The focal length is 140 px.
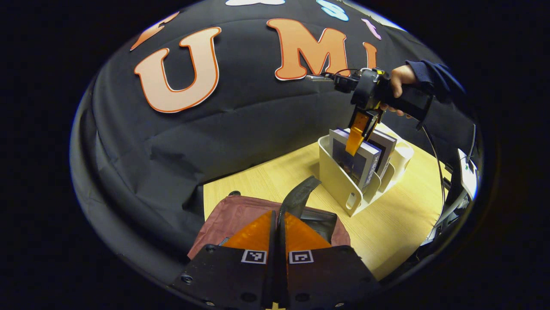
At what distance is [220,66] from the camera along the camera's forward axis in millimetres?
290

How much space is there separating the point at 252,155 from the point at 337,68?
570 mm

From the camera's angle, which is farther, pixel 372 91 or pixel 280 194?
pixel 280 194

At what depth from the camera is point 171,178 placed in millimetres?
462

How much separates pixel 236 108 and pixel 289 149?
0.342 metres

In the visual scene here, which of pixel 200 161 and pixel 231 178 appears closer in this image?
pixel 200 161

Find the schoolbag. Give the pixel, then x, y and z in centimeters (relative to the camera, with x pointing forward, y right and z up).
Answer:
(240,213), at (35.3, -9.3, -17.6)

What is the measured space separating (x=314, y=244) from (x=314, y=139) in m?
0.649

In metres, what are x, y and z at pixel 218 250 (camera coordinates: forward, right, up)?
(0.062, -0.034, -0.065)

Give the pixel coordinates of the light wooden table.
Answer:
[399,219]

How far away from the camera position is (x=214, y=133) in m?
0.447

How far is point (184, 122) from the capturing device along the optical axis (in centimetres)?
37.2

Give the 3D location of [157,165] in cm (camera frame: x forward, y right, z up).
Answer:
(42.1, -48.7, -3.4)

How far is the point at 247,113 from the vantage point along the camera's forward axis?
0.440m

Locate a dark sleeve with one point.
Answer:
[434,77]

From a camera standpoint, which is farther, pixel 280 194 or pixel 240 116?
pixel 280 194

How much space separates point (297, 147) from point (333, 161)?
30.6 cm

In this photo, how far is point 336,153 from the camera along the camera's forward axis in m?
0.395

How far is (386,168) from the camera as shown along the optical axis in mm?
335

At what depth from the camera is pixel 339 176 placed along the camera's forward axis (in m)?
0.368
